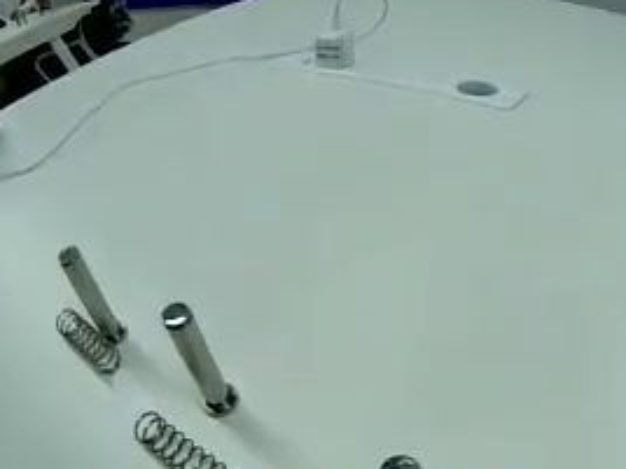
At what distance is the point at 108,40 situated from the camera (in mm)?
2396

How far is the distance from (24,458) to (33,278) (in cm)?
14.5

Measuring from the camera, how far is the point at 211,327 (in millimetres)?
247

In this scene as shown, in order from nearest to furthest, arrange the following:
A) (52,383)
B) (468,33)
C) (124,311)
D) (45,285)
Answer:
(52,383)
(124,311)
(45,285)
(468,33)

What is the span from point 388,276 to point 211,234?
4.78 inches

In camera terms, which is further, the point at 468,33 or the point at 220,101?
the point at 468,33

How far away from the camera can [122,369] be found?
0.763 ft

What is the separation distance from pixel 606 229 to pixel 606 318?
0.252ft

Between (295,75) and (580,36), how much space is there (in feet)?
1.398

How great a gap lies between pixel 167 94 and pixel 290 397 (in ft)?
1.489

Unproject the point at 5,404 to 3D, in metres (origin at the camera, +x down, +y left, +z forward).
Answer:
(0.088, 0.174, 0.222)

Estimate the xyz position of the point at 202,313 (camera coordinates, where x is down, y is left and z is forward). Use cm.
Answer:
(4.1, 6.0, 25.6)

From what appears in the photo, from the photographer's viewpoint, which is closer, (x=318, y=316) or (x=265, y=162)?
(x=318, y=316)

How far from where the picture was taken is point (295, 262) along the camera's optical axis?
27.9 centimetres

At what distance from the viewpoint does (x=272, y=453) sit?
186 mm

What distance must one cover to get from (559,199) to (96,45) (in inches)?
104.44

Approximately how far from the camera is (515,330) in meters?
0.215

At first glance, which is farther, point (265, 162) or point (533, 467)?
point (265, 162)

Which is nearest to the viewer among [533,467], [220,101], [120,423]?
[533,467]

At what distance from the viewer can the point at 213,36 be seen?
0.765 meters

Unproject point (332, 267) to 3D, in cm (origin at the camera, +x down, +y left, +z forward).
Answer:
(1.8, -1.1, 27.1)

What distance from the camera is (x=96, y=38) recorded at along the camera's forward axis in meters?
2.331

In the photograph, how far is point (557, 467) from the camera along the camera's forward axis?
0.516ft
